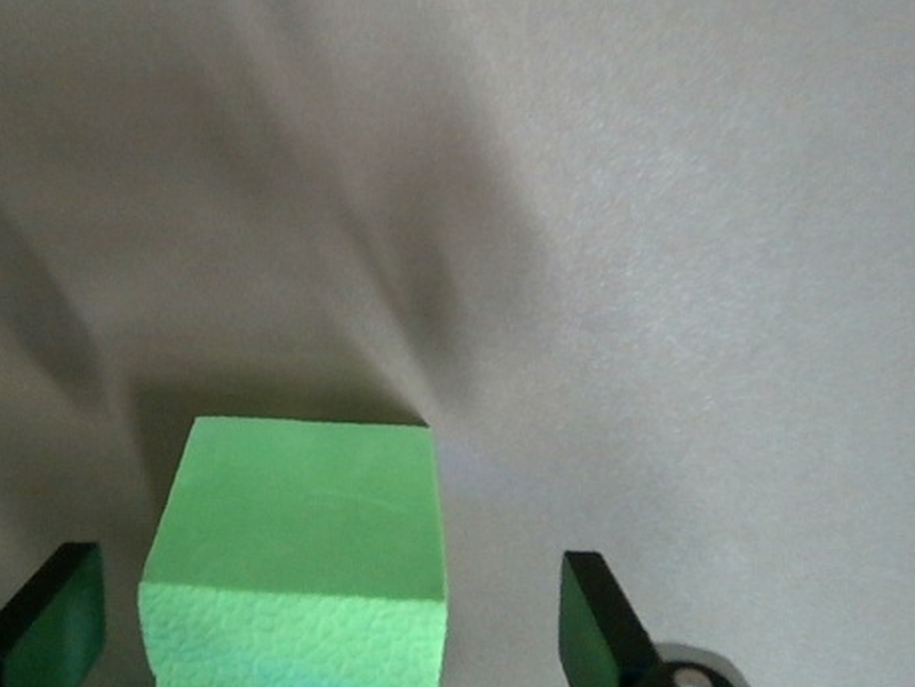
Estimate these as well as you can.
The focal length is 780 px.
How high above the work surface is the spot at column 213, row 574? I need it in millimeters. Roughly 59mm.
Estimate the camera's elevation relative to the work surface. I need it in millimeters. Roughly 166mm.
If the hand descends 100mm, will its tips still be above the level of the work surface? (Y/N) N.
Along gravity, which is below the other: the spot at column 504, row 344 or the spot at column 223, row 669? The spot at column 504, row 344.
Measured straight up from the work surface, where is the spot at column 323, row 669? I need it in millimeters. Roughly 63mm.
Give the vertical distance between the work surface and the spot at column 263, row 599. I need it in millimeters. Roughly 63mm.
